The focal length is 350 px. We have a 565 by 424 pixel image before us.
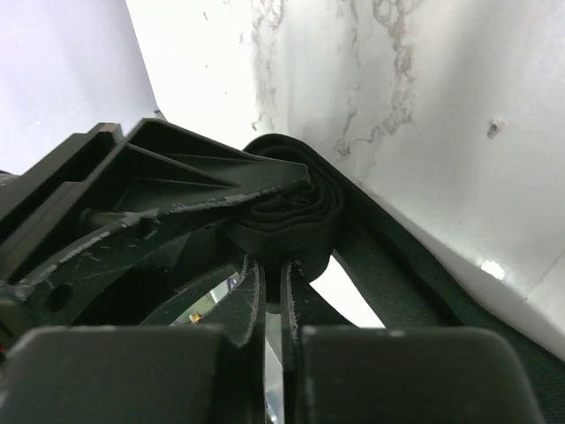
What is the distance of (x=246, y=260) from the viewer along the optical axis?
0.133 metres

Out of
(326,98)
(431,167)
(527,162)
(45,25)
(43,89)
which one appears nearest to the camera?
(527,162)

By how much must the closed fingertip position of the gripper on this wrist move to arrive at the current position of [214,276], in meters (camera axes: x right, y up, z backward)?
(-0.028, -0.008, -0.008)

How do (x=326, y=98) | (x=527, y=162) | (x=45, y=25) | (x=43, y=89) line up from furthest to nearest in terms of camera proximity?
(x=43, y=89) → (x=45, y=25) → (x=326, y=98) → (x=527, y=162)

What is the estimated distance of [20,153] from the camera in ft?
1.902

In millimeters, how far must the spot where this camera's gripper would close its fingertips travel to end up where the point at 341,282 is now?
63

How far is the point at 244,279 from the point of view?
0.111m

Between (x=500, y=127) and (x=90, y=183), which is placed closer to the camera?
(x=500, y=127)

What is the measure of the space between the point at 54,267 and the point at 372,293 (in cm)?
11.5

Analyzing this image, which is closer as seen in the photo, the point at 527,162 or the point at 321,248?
the point at 527,162

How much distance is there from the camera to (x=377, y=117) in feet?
0.391

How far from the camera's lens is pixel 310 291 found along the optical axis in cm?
10.0

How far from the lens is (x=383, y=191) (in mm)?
131

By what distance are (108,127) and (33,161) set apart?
57.2 cm

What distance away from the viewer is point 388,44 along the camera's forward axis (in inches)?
4.04

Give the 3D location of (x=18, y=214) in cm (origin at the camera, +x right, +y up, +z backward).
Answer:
(-8.4, 0.0, -10.9)

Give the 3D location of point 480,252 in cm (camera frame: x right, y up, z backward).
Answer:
(5.9, -1.2, -10.1)

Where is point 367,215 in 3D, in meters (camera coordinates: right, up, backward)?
(0.035, -0.001, -0.140)

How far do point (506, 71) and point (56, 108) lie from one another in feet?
2.169

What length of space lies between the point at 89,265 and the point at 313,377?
0.311 feet

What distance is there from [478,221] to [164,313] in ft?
0.403

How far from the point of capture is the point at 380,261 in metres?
0.138

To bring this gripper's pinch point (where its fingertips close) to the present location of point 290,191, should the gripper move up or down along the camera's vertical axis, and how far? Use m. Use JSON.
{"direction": "up", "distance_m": 0.030}

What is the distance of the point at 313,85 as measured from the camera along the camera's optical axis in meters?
0.147

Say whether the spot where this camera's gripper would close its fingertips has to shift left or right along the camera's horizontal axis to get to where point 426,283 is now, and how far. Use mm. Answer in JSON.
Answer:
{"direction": "right", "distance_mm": 52}

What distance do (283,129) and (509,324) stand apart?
135 mm

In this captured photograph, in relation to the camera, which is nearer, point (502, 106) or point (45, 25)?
point (502, 106)
